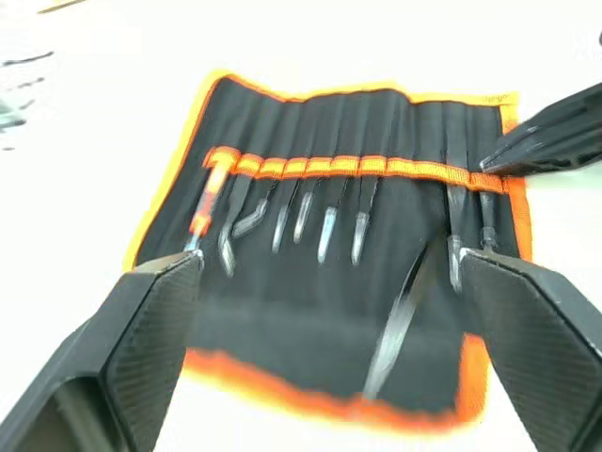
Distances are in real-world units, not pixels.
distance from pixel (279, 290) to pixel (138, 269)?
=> about 11.0 centimeters
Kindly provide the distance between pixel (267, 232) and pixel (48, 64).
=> about 30.2 centimeters
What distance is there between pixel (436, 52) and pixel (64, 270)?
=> about 28.1 centimeters
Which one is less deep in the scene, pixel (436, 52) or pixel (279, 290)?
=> pixel (279, 290)
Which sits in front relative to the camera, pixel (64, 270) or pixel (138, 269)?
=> pixel (138, 269)
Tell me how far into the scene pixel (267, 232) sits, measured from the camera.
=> about 20.8 centimeters
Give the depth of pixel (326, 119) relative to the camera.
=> about 23.9 centimeters
